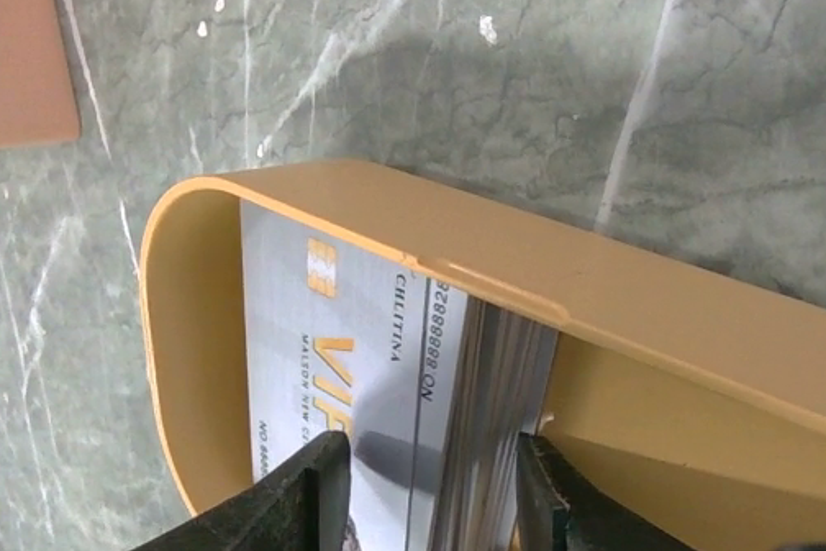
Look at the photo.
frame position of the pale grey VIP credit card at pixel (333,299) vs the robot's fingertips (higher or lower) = higher
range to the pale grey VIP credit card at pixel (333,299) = 14 centimeters
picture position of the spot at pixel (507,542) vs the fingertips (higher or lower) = lower
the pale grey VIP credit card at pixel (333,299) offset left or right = left 2 centimeters
